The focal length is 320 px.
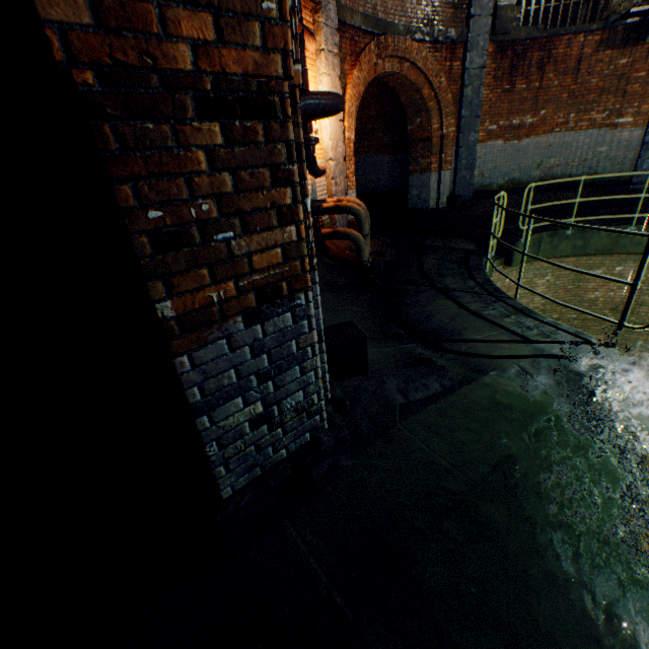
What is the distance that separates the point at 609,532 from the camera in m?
2.13

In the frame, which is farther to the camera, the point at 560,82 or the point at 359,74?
the point at 560,82

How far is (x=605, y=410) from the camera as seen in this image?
10.8 ft

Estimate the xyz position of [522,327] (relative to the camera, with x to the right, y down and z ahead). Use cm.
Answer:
(255, 3, 418)

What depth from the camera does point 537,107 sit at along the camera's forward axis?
10031 millimetres

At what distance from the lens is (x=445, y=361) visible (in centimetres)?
366

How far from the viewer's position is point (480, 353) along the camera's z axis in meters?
3.74

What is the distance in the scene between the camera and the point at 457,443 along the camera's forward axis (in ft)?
8.89

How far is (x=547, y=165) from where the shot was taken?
35.1ft

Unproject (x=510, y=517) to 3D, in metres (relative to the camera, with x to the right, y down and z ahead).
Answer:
(1.31, 1.36, 2.28)

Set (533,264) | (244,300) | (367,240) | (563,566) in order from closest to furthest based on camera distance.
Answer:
1. (244,300)
2. (563,566)
3. (367,240)
4. (533,264)

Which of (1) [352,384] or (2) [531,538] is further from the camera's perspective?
(1) [352,384]

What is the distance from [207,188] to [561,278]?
10.7 metres

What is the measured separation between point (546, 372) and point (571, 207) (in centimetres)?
957

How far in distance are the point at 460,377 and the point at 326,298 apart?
2328 mm

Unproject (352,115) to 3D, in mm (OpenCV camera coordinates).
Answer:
(654, -4908, 7605)

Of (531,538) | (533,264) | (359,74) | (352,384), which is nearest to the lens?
(531,538)

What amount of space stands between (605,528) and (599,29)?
517 inches

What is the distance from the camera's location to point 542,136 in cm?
1035

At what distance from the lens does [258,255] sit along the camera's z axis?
64.1 inches

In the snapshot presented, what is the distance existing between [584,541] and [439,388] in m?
1.38

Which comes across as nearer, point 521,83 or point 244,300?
point 244,300

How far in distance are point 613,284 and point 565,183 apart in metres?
4.04
